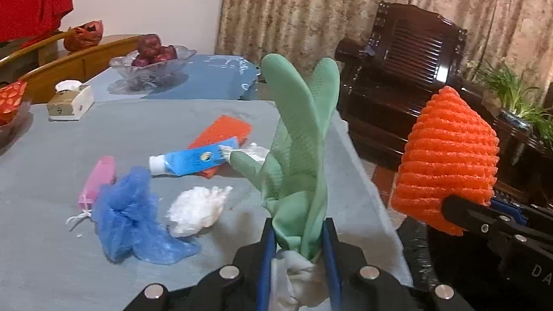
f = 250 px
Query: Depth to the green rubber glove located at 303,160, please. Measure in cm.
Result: 11.3 centimeters
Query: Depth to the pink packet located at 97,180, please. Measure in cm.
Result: 24.3 centimeters
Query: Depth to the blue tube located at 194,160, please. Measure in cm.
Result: 33.9 centimeters
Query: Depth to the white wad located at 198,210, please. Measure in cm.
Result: 24.1 centimeters
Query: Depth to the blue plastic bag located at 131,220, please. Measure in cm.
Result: 19.7 centimeters
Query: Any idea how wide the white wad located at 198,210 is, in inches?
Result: 1.8 inches
